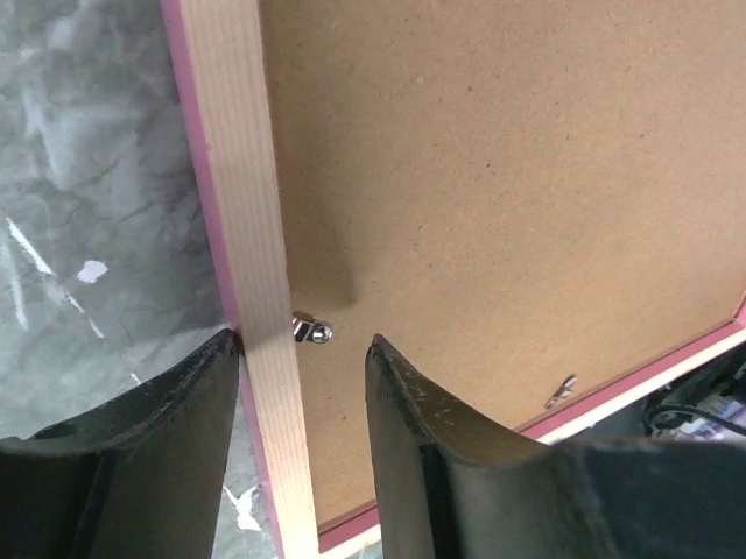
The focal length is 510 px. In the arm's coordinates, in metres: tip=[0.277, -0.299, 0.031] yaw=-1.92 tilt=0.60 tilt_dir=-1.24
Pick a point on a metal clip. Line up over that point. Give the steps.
Metal clip: pixel (312, 331)
Going straight down, the gripper lands at: (302, 340)
Error right in the image ≈ 0.007 m
Error up in the image ≈ -0.004 m
Image right, in the arm's axes = (cos(yaw), sin(yaw)) = (cos(-1.92), sin(-1.92)) = (-0.342, -0.940)
Image up, in the arm's axes = (-sin(yaw), cos(yaw)) = (0.940, -0.342)
Move = error right * image right + error up * image up = 0.007 * (-0.342, -0.940) + (-0.004) * (0.940, -0.342) = (-0.006, -0.005) m
Target = tip + move = (0.277, -0.299) + (-0.006, -0.005) = (0.271, -0.304) m
Length of the move = sqrt((-0.006)^2 + (-0.005)^2) = 0.008 m
Lined up to begin with (within 0.02 m)? 0.008 < 0.02, so yes
